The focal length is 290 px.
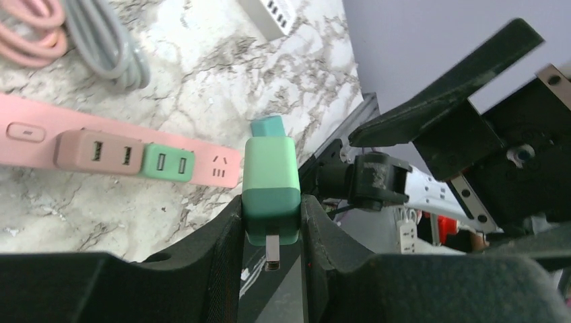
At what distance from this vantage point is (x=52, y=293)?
1.22 inches

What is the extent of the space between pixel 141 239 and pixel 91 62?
161mm

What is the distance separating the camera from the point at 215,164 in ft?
1.02

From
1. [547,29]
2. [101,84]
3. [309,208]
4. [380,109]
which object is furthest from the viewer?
[380,109]

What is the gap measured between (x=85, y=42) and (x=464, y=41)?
0.61 metres

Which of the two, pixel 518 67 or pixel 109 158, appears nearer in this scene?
pixel 109 158

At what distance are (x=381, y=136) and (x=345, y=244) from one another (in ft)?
0.40

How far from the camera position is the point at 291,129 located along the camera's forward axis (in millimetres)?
460

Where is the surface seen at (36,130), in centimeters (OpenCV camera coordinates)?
(-16.5, -2.3, 19.0)

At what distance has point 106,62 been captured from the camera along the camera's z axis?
0.22 m

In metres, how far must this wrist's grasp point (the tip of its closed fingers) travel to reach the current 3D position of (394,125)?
0.09

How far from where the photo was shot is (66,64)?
225 millimetres

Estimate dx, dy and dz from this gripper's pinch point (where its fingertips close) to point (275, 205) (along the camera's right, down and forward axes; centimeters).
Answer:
(0.2, -0.1, -2.2)

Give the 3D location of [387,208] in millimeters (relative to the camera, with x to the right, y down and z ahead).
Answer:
(280, 123, 822)

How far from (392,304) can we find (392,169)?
16.52 inches

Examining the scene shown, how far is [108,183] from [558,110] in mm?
331

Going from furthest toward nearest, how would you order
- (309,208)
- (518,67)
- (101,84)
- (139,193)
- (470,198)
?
(518,67), (139,193), (101,84), (470,198), (309,208)

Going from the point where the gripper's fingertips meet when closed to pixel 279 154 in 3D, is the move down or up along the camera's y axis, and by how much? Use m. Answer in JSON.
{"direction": "up", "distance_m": 0.024}

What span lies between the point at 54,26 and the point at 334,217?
0.50 m

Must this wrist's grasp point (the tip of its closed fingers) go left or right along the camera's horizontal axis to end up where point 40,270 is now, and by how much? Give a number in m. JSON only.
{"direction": "left", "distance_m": 0.021}

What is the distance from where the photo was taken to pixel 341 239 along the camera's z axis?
88 mm

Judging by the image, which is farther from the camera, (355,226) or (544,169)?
(355,226)

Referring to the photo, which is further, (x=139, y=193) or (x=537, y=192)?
(x=139, y=193)

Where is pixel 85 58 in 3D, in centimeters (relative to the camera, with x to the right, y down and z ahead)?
(-15.2, -8.0, 21.6)

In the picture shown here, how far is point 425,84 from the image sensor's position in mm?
633

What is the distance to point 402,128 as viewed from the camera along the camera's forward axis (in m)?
0.19

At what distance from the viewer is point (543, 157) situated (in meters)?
0.17
